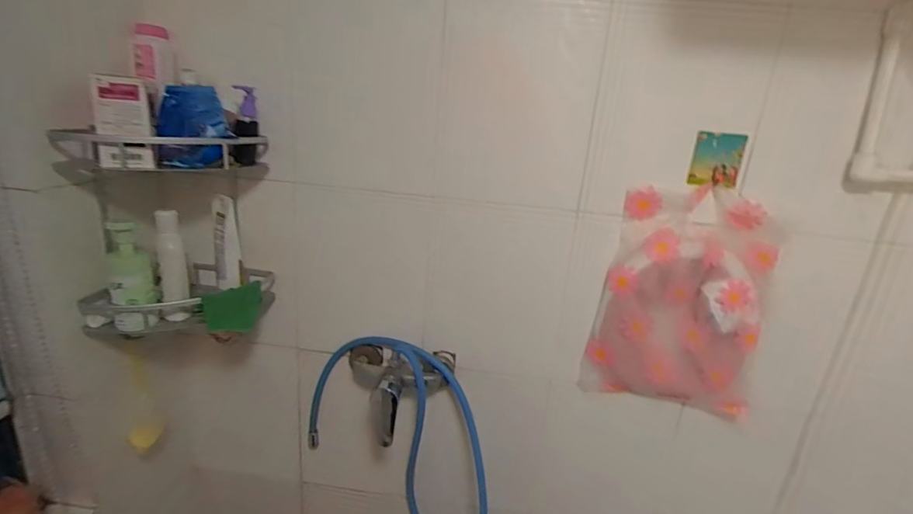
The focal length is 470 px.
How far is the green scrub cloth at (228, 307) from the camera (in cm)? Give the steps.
Edges: (201, 303), (262, 303)
Actual size ~ 10.4 cm
Apparent size = 262 - 201 = 61 px
Depth = focal length * actual size / apparent size = 470 * 10.4 / 61 = 80.1 cm
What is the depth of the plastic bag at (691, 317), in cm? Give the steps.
Edges: (707, 184), (660, 399)
Actual size ~ 37.7 cm
Apparent size = sqrt((707 - 660)**2 + (399 - 184)**2) = 220 px
Depth = focal length * actual size / apparent size = 470 * 37.7 / 220 = 80.5 cm
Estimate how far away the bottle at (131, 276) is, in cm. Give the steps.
Edges: (129, 221), (133, 332)
Actual size ~ 16.8 cm
Apparent size = sqrt((133 - 129)**2 + (332 - 221)**2) = 111 px
Depth = focal length * actual size / apparent size = 470 * 16.8 / 111 = 71.1 cm
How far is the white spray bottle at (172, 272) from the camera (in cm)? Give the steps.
Edges: (166, 210), (179, 321)
Actual size ~ 17.9 cm
Apparent size = sqrt((179 - 166)**2 + (321 - 210)**2) = 112 px
Depth = focal length * actual size / apparent size = 470 * 17.9 / 112 = 75.1 cm
